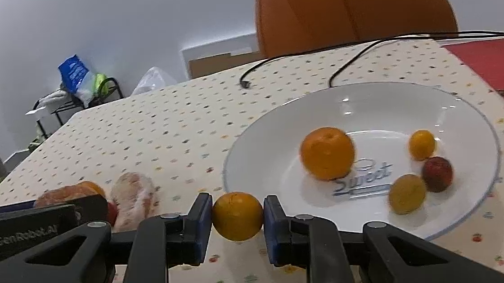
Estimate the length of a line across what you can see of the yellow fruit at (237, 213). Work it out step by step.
Actual size ≈ 1.9 cm
Edge pixels: (237, 192), (237, 241)
Size in the image = 241 - 192 = 49 px
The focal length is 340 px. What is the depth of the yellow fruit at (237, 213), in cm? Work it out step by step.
Distance from the camera = focal length × actual size / size in the image = 340 × 1.9 / 49 = 13.2 cm
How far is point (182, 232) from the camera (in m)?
0.098
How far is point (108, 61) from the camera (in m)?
1.919
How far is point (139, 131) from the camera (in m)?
0.458
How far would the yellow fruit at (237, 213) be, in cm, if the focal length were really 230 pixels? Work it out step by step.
Distance from the camera = focal length × actual size / size in the image = 230 × 1.9 / 49 = 8.9 cm
